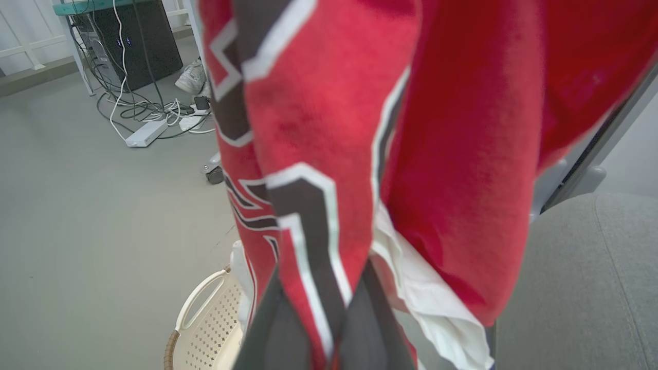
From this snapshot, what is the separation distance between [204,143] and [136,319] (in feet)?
2.410

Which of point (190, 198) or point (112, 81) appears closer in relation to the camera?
point (190, 198)

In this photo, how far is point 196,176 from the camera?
2.995 ft

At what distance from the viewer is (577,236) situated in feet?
1.021

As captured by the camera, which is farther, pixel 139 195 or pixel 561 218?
pixel 139 195

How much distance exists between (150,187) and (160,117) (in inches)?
22.01

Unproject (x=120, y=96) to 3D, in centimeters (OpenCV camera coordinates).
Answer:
(-123.5, -52.1, 146.0)

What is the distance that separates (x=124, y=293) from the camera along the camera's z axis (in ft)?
1.912

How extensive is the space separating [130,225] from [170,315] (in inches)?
14.05

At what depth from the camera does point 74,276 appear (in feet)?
2.030

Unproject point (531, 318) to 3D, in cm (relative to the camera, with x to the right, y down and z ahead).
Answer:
(27.0, 17.8, 31.5)

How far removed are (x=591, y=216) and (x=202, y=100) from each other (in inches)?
57.57

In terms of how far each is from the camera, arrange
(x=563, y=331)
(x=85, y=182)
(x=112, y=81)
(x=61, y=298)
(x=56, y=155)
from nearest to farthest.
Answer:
(x=563, y=331)
(x=61, y=298)
(x=85, y=182)
(x=56, y=155)
(x=112, y=81)

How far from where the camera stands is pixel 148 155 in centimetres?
102.1

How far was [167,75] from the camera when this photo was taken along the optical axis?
5.838ft

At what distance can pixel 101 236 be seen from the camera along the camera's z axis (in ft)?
2.353

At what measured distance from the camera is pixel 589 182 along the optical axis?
55.3 cm
